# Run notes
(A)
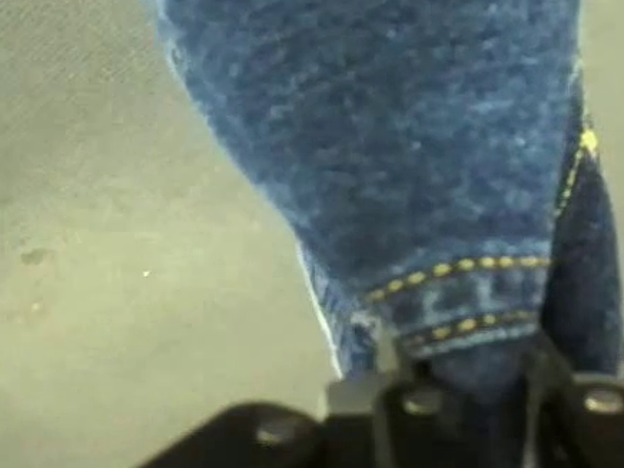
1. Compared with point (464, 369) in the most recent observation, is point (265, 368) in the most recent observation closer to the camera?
no
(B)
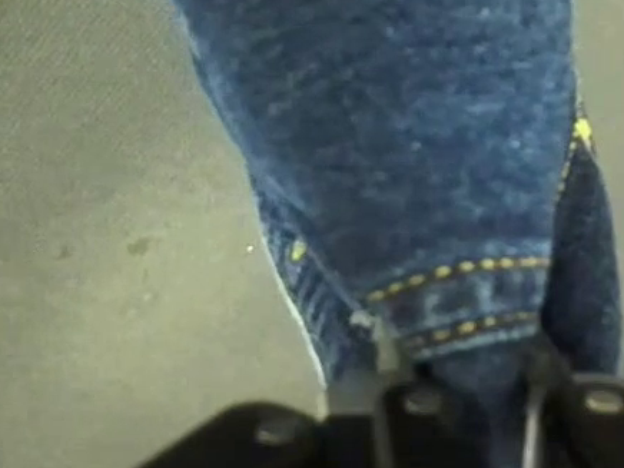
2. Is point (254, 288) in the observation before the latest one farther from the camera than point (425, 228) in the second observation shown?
yes
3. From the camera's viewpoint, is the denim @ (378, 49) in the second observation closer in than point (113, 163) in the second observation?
yes
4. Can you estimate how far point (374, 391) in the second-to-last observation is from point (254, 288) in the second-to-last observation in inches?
~92.5 inches
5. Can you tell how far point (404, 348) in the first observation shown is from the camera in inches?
~5.7 inches
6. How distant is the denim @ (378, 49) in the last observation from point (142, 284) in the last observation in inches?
~84.7 inches
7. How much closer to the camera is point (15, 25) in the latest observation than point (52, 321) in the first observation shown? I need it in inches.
24.3 inches
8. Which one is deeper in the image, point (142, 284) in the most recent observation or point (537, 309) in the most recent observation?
point (142, 284) in the most recent observation
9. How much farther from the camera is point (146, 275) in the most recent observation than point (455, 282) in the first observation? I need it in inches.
82.8 inches
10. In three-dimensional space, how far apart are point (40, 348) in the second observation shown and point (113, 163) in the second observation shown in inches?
~20.7 inches
